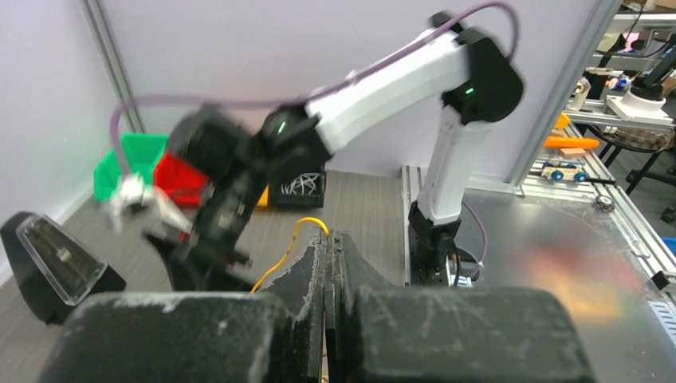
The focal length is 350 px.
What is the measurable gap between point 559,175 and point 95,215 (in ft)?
3.678

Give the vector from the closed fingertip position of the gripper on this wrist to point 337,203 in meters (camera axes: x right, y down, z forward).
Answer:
(0.002, 0.007, 0.662)

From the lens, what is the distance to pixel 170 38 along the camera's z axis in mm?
779

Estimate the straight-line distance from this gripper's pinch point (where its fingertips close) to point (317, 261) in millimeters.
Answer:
47

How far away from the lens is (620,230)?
2.610 feet

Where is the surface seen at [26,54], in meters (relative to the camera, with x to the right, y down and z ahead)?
(-0.567, -0.250, 0.623)

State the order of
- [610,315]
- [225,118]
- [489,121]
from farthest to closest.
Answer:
[610,315]
[489,121]
[225,118]

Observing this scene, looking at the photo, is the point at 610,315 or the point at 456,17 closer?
the point at 456,17

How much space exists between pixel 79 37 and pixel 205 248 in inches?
27.35

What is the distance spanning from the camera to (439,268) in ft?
2.168

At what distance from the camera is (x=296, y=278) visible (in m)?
0.088

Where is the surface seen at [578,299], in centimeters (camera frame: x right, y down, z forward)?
(45.8, 20.4, 65.0)

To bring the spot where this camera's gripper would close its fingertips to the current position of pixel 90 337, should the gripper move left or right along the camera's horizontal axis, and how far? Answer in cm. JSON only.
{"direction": "left", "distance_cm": 1.9}

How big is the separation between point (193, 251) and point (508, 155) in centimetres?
80.5

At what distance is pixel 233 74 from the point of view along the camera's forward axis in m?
0.819

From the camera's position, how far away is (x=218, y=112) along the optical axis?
1.149 ft

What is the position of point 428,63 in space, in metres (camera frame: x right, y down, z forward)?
(0.097, -0.138, 0.368)

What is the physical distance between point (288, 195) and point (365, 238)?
19.2cm

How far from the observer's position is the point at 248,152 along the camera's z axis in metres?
0.374

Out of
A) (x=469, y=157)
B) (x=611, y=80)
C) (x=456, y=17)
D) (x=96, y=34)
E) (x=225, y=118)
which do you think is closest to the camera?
(x=225, y=118)

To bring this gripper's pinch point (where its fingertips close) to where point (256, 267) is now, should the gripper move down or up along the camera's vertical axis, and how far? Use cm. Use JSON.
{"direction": "down", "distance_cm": 12.6}

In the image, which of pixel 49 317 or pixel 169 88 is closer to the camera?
pixel 49 317

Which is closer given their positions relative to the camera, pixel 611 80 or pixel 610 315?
pixel 610 315

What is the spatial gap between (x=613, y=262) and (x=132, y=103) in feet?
3.899

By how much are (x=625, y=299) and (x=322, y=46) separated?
793mm

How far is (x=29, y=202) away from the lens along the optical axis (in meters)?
0.663

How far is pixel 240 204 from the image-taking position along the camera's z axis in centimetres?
38.3
